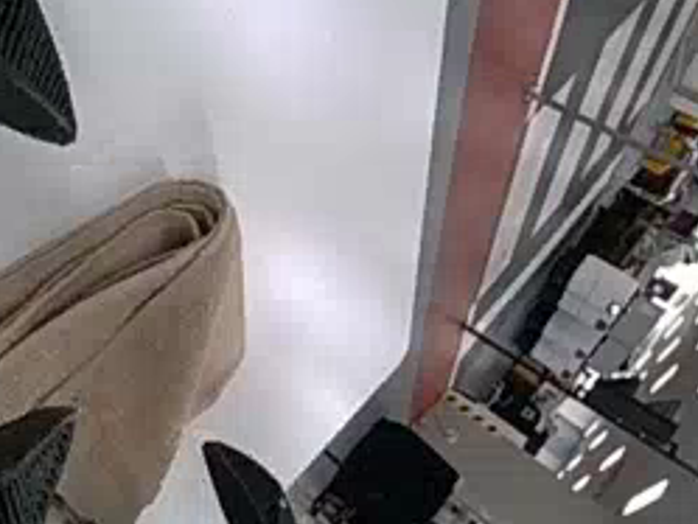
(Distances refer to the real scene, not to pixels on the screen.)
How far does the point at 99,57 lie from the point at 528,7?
2.81m

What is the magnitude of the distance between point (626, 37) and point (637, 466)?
4283 mm

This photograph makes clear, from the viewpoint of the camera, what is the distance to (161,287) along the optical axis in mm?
325

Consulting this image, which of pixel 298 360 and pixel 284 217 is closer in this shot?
pixel 284 217

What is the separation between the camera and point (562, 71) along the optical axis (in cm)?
351.1

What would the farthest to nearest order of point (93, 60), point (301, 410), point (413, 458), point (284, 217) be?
point (413, 458) > point (301, 410) > point (284, 217) > point (93, 60)

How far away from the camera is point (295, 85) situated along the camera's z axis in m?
0.39

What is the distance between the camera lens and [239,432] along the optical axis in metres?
0.64

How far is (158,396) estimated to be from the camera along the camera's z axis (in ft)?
1.14

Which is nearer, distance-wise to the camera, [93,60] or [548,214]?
[93,60]

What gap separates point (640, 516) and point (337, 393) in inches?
231.68

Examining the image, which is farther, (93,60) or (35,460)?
(93,60)

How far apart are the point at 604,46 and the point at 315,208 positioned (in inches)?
155.55

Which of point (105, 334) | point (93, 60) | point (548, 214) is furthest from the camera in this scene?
point (548, 214)

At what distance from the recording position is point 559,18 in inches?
120.33

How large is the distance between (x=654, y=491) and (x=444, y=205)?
13.353 feet

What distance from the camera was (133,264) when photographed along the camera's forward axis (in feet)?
1.07

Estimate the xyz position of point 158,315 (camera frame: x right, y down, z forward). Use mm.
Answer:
(-106, 30, 329)

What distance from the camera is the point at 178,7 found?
0.28 m

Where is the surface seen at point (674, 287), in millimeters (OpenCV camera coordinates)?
(3873, 308, 7523)

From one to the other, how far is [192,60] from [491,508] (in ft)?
19.14

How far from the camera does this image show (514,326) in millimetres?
7453

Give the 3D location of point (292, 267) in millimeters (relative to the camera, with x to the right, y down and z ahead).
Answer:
(-49, 5, 518)
